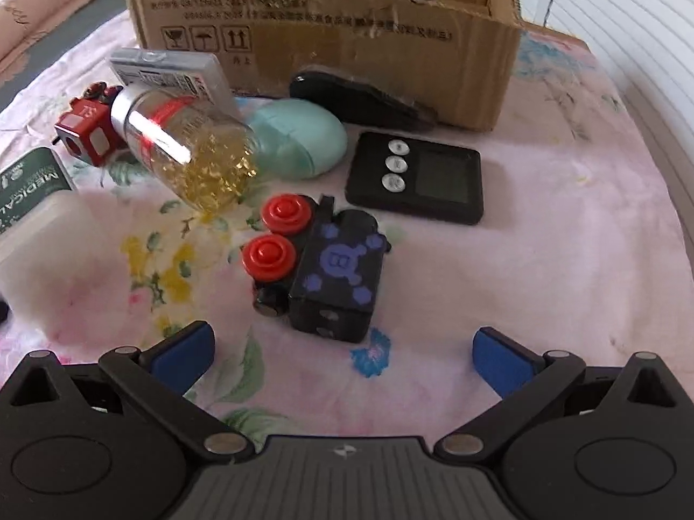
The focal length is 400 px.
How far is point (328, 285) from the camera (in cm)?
13.6
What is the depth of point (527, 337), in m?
0.150
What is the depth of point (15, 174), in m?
0.151
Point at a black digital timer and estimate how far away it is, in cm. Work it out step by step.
Pixel: (395, 173)
Endpoints: (351, 166), (482, 188)
Span in the image = √((482 − 351)² + (188 − 166)²) = 133 px
Real span ≈ 6.7 cm
Depth = focal length × real span / span in the image = 400 × 6.7 / 133 = 20.2 cm
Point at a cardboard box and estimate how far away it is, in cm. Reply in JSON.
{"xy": [282, 5], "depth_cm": 19.6}
